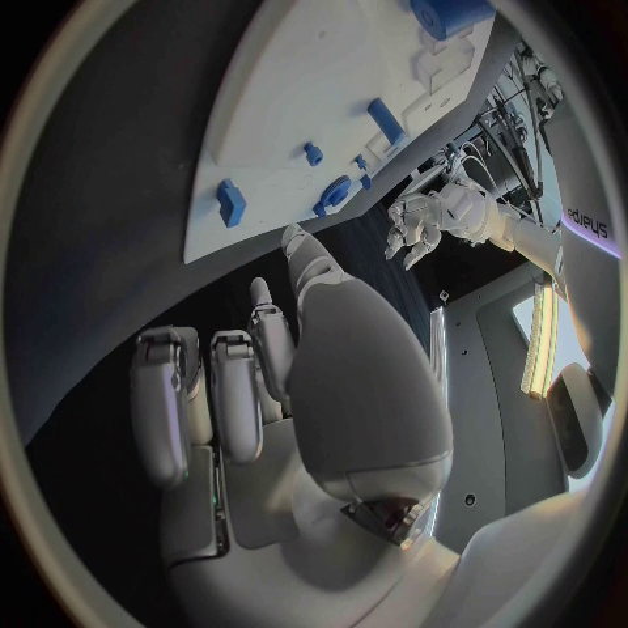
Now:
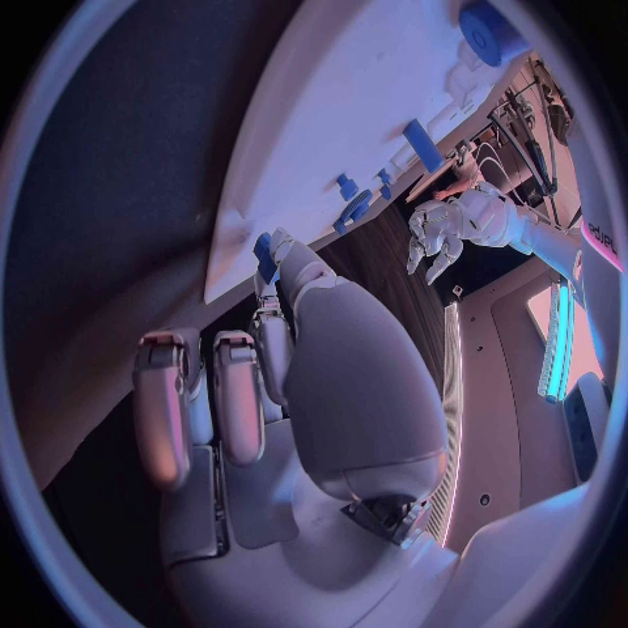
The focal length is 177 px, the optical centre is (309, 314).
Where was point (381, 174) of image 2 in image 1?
[358, 160]
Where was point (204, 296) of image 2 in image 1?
[184, 256]
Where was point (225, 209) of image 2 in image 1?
[204, 163]
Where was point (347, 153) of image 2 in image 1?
[310, 121]
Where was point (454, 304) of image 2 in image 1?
[440, 309]
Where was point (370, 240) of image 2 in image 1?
[357, 240]
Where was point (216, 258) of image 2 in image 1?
[194, 212]
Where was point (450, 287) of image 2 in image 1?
[437, 292]
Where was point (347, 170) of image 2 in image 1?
[313, 139]
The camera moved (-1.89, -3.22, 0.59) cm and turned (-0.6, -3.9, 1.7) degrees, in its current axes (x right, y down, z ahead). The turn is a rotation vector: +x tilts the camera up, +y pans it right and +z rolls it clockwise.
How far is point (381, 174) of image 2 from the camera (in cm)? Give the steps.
Same point in image 1: (358, 160)
Lens distortion: too large to triangulate
Estimated depth ≈ 20.2 cm
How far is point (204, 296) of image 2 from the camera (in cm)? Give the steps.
Same point in image 1: (184, 256)
Lens distortion: too large to triangulate
Estimated depth ≈ 15.7 cm
